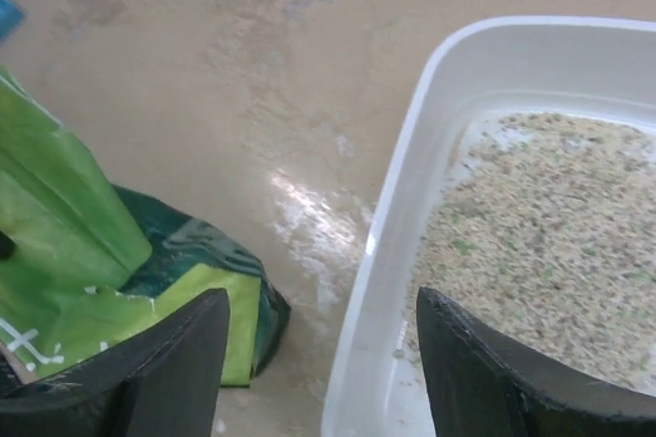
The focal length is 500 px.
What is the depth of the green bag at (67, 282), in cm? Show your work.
Physical span ≈ 10.5 cm
Edge pixels: (14, 354), (135, 192)
Apparent span = sqrt((135 - 14)^2 + (354 - 192)^2) = 202 px
Depth = focal length * physical span / apparent span = 500 * 10.5 / 202 = 26.0 cm
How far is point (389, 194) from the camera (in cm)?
32.5
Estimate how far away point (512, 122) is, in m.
0.406
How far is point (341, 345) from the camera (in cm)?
30.3
